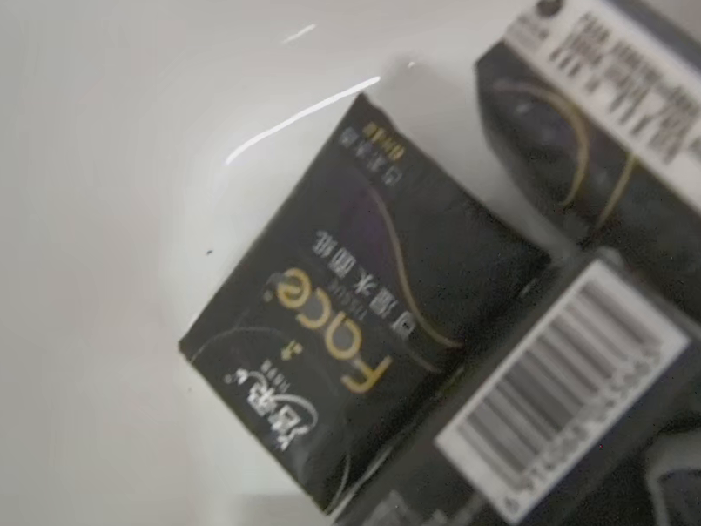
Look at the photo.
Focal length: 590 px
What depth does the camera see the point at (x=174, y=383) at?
14 cm
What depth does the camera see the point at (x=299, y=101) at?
13 cm
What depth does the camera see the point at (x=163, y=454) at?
14 cm
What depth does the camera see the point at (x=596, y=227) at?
9 cm
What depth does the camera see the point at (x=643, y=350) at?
8 cm
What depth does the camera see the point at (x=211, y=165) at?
13 cm
